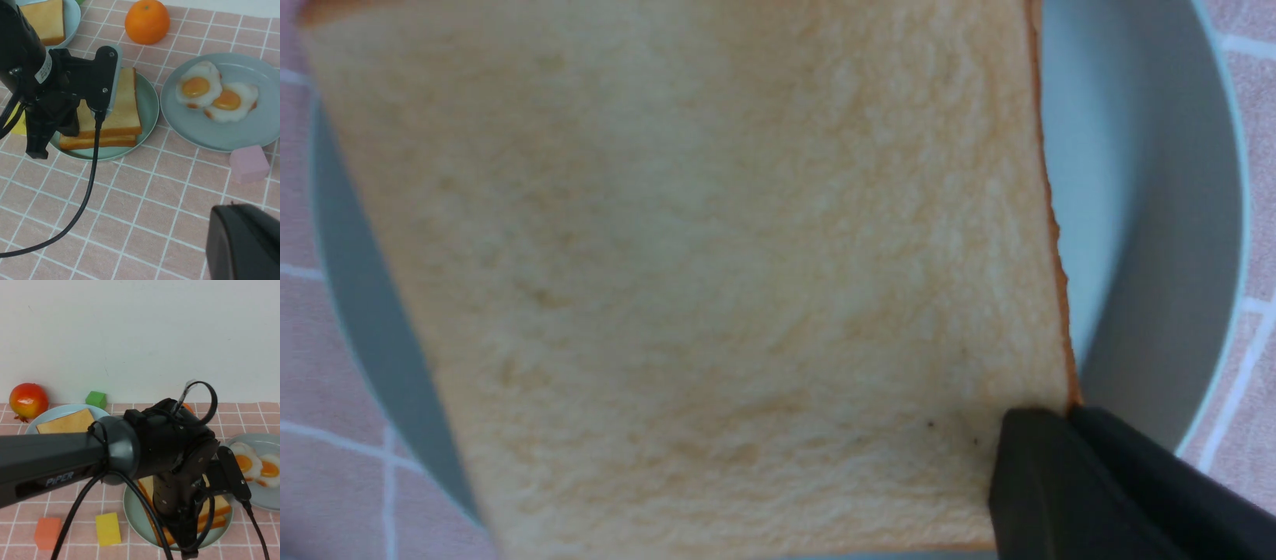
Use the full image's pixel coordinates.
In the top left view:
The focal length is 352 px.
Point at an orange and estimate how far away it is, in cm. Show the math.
Pixel: (147, 21)
Edge pixels: (124, 22), (170, 22)
Span in pixels = 170 - 124 = 46 px
Actual span ≈ 7.7 cm
Depth = focal length · actual span / span in pixels = 352 · 7.7 / 46 = 58.9 cm
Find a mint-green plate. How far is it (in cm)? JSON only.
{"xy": [148, 113], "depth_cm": 54.5}
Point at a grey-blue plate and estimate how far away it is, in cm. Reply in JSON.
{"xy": [272, 116], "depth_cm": 50.9}
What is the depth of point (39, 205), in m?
0.50
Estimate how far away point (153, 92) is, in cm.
55.4
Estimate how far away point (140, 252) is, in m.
0.44
